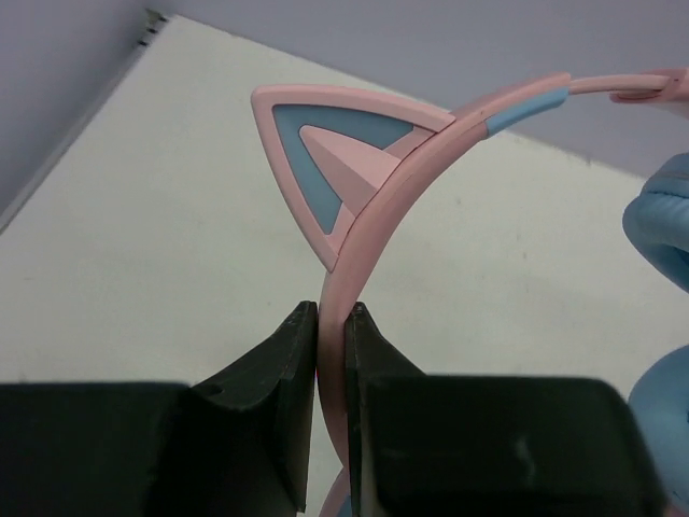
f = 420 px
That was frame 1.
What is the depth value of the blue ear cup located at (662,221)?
About 14.1 centimeters

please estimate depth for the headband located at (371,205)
About 11.4 centimeters

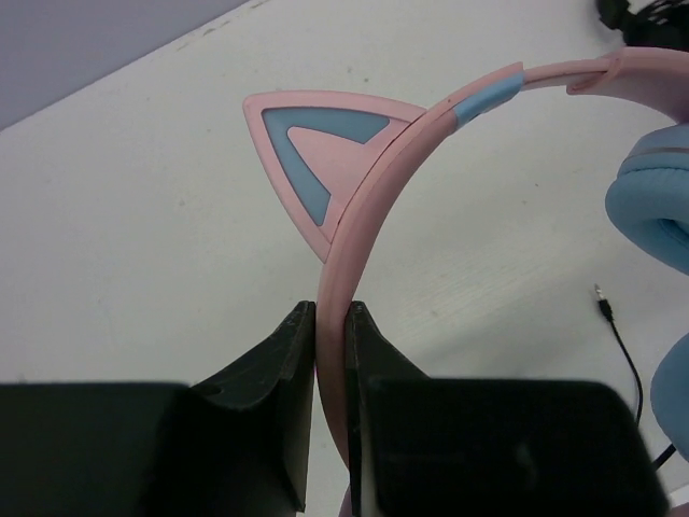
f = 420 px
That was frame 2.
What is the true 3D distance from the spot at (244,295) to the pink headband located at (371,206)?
About 34.8 centimeters

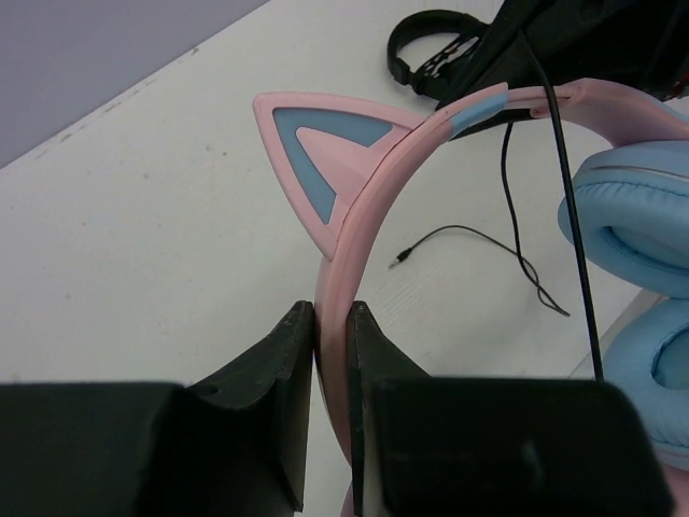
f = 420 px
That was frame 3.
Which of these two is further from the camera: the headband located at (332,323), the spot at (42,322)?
The spot at (42,322)

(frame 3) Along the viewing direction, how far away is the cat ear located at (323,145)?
About 13.2 centimeters

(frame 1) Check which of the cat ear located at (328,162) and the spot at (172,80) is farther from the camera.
The spot at (172,80)

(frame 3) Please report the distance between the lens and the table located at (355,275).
About 13.4 centimeters

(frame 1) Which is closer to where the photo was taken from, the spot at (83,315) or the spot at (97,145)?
The spot at (83,315)

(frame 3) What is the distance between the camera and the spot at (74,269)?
About 51.0 centimeters

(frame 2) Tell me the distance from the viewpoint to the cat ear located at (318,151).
About 13.1 centimeters

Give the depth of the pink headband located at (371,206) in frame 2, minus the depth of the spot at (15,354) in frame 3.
-34.7 centimeters

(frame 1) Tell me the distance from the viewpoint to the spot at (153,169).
About 49.4 centimeters

